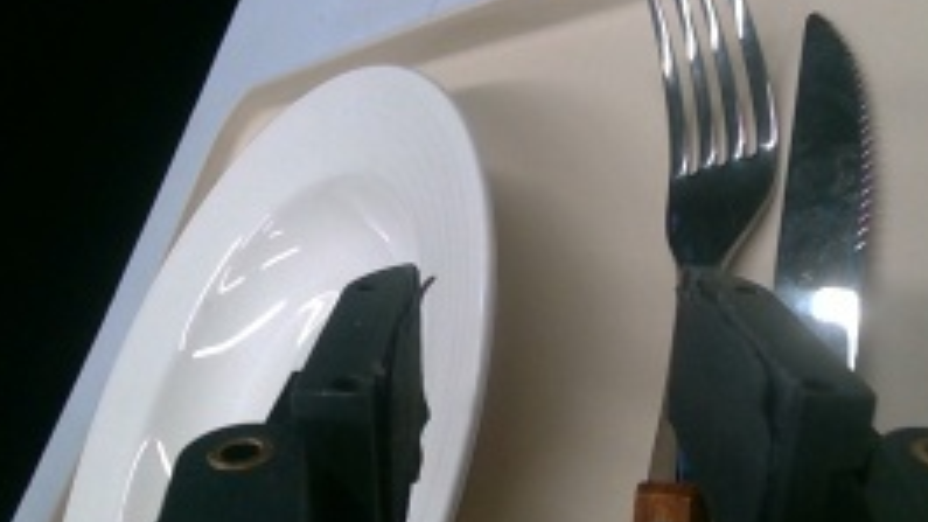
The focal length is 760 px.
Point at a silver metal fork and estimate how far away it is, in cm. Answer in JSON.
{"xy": [723, 141], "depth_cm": 15.4}
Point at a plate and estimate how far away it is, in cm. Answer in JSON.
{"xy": [348, 197], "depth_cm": 22.4}
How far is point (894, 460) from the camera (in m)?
0.068
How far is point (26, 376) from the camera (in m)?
0.902
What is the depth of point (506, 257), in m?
0.194
